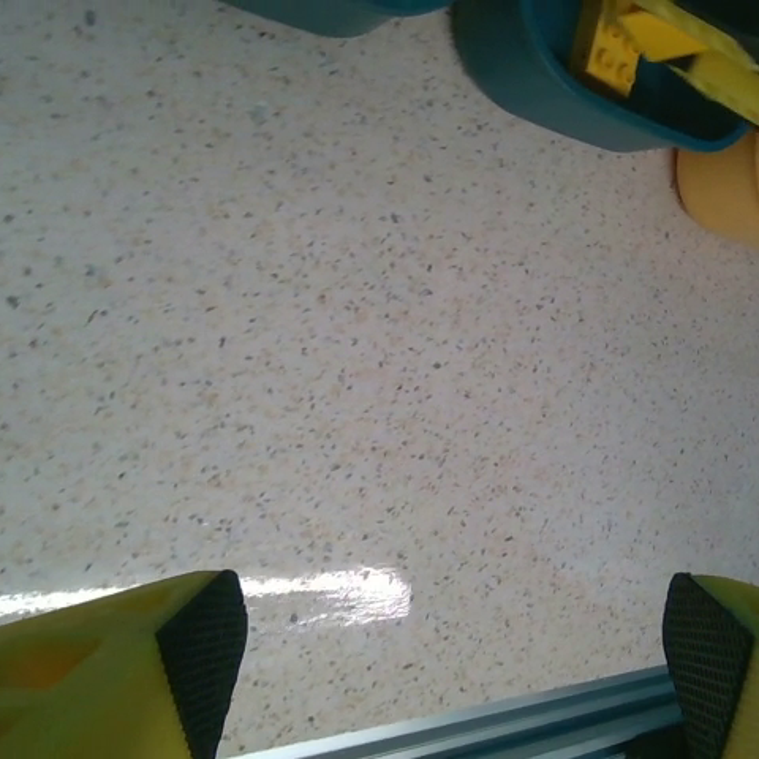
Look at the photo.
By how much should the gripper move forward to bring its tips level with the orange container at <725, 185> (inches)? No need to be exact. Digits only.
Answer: 11
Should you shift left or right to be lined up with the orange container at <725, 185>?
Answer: right
